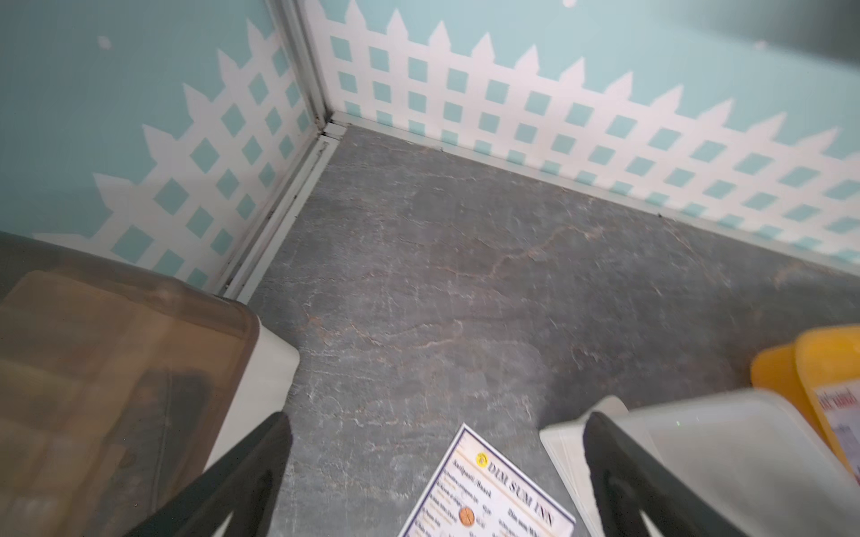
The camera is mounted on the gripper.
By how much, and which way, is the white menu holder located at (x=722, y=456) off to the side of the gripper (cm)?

18.3 centimeters to the right

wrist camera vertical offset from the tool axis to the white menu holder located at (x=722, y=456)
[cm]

10.2 centimeters down

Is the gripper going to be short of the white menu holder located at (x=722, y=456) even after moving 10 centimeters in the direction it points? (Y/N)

N

